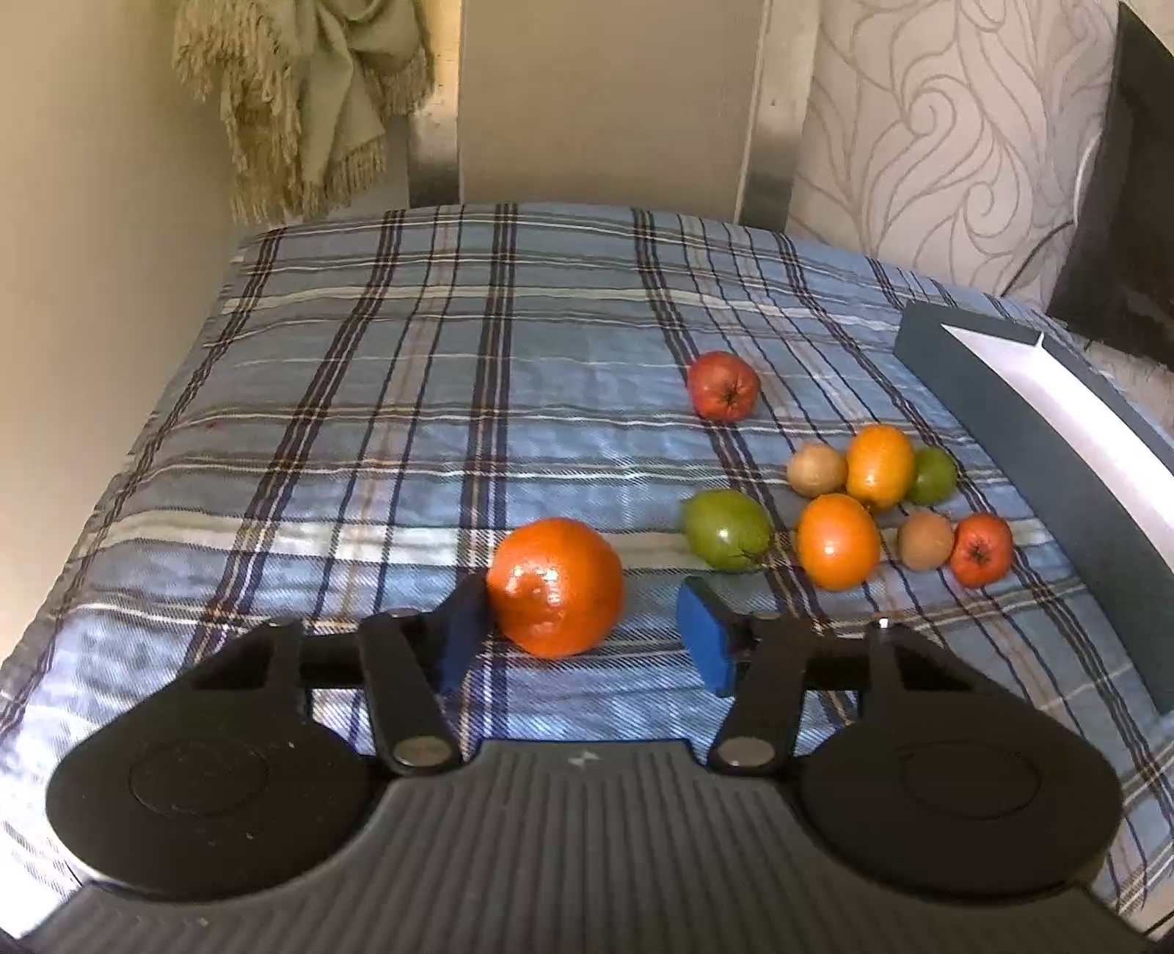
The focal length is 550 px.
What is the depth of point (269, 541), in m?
0.174
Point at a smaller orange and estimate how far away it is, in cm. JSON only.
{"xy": [837, 538], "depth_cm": 17.0}
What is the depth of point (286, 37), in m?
0.246
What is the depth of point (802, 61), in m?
0.398
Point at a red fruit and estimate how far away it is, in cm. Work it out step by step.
Position in the image: (723, 385)
Edges: (687, 386), (759, 386)
Size in the image = 759 - 687 = 72 px
True size ≈ 3.4 cm
Depth = focal length · true size / size in the image = 550 · 3.4 / 72 = 26.0 cm
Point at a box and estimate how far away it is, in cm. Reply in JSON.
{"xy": [1017, 415], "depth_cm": 22.3}
